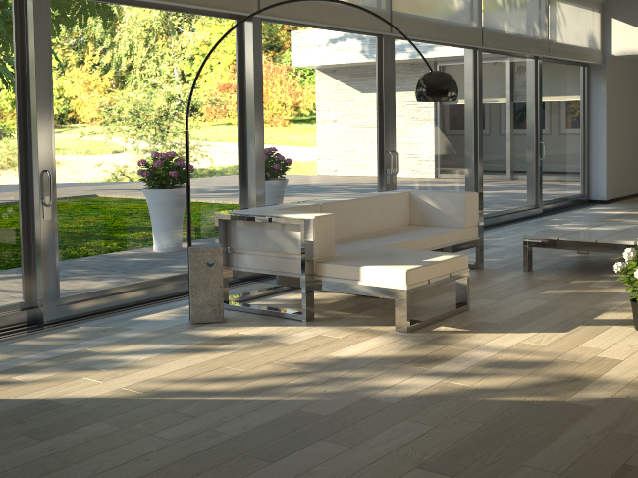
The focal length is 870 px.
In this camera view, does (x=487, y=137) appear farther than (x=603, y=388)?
Yes

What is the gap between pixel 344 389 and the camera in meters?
4.09

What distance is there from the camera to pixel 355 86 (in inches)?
310

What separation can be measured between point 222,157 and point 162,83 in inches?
31.6

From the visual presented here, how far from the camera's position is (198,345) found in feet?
16.3

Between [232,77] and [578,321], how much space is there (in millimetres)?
3186

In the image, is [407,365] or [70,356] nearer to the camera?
[407,365]

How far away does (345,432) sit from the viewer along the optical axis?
3.53 metres

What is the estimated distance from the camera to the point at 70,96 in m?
5.57

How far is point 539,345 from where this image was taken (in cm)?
478

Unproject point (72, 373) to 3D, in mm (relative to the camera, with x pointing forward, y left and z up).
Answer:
(4465, 1233, -668)

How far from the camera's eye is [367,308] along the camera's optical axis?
19.2ft

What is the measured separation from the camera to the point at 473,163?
975cm

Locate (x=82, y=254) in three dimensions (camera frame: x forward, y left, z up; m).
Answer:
(5.75, 1.53, -0.10)

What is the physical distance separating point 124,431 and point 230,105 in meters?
3.60

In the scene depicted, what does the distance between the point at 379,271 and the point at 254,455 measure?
2092 millimetres

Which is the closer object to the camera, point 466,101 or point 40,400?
point 40,400

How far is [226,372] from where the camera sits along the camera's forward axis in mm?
4411

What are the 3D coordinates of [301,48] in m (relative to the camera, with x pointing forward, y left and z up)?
(7.22, 0.14, 1.60)

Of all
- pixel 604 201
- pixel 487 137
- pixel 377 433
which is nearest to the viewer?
pixel 377 433

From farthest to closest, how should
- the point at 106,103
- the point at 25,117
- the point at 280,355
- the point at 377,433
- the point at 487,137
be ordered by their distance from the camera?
1. the point at 487,137
2. the point at 106,103
3. the point at 25,117
4. the point at 280,355
5. the point at 377,433

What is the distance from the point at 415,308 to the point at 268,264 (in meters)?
1.02

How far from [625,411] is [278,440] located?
146cm
